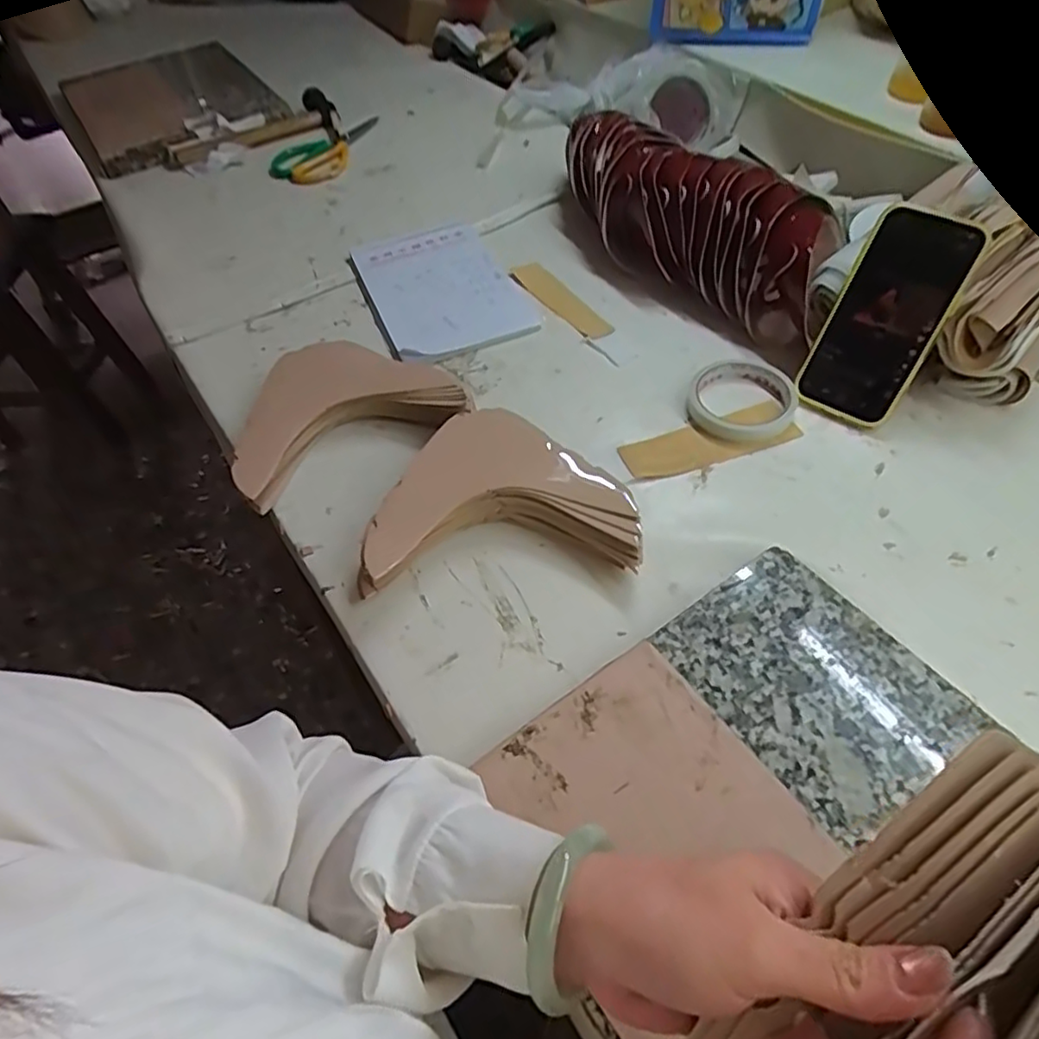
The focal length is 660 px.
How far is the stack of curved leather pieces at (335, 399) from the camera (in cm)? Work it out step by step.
Opposite edges: (234, 482), (451, 373)
Physical size ≈ 21.7 cm
Size in pixels = √((451 - 234)² + (482 - 373)²) = 243 px
Depth = focal length · physical size / size in pixels = 660 · 21.7 / 243 = 58.9 cm
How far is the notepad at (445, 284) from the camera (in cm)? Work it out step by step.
Opposite edges: (377, 326), (518, 285)
Physical size ≈ 15.4 cm
Size in pixels = √((518 - 377)² + (326 - 285)²) = 147 px
Depth = focal length · physical size / size in pixels = 660 · 15.4 / 147 = 69.1 cm
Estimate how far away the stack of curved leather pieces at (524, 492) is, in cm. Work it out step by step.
Opposite edges: (362, 542), (640, 516)
Physical size ≈ 21.5 cm
Size in pixels = √((640 - 362)² + (542 - 516)²) = 279 px
Depth = focal length · physical size / size in pixels = 660 · 21.5 / 279 = 50.9 cm
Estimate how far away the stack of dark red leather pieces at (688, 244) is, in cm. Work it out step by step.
Opposite edges: (565, 145), (810, 281)
Physical size ≈ 28.5 cm
Size in pixels = √((810 - 565)² + (281 - 145)²) = 280 px
Depth = focal length · physical size / size in pixels = 660 · 28.5 / 280 = 67.2 cm
